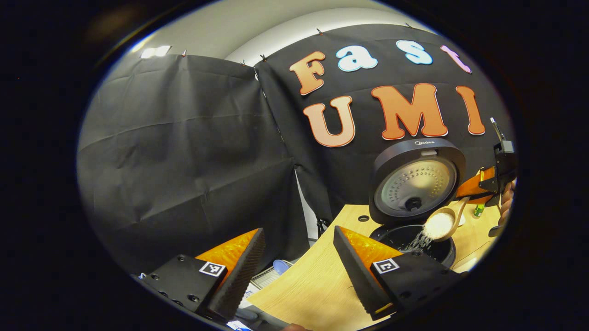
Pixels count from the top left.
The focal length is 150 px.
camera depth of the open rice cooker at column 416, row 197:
25.2 cm
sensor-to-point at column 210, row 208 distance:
54.4 cm
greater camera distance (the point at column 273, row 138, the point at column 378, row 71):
The point at column 273, row 138
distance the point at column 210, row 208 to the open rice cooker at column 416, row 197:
72.6 cm
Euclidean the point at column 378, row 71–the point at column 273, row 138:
84.2 cm
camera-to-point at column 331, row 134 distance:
85.8 cm
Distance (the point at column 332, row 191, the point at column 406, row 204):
82.0 cm
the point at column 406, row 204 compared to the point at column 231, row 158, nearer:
The point at column 406, row 204
